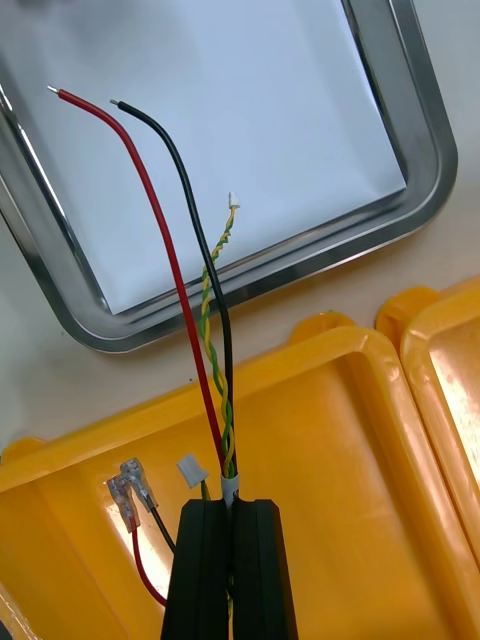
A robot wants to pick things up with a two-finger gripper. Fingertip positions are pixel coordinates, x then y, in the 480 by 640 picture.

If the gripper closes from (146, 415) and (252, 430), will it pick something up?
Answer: No

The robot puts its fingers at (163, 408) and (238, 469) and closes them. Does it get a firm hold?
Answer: Yes

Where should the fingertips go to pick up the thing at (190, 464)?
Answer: [[163, 434], [234, 451]]

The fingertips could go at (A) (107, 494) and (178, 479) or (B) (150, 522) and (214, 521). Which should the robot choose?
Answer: A

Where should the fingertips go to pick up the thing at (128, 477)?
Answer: [[104, 490], [176, 487]]

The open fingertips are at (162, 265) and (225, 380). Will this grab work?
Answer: Yes

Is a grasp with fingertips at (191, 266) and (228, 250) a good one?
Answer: Yes

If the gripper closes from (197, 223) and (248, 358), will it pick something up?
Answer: No

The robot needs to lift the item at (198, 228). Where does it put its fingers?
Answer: [[190, 266], [225, 248]]

